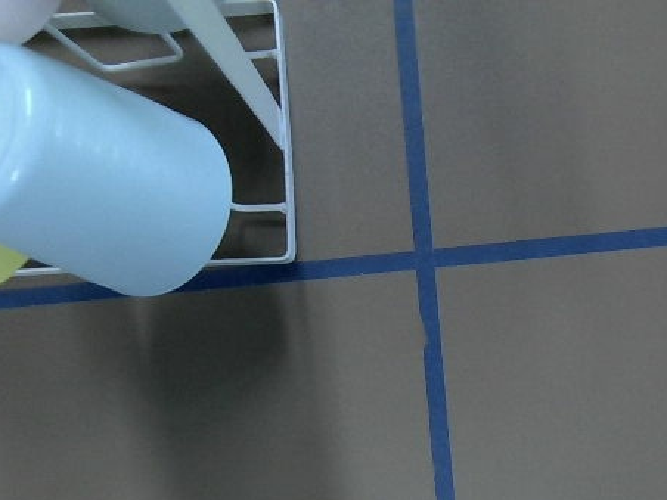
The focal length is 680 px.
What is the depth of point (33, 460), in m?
0.359
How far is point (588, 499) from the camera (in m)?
0.355
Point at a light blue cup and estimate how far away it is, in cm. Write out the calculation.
Pixel: (87, 171)
Opposite edges: (36, 260), (107, 82)
Span in the image = sqrt((107 - 36)^2 + (260 - 82)^2) = 192 px
Real span ≈ 6.3 cm
Depth = focal length * real span / span in the image = 680 * 6.3 / 192 = 22.3 cm
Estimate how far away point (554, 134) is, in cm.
35.1
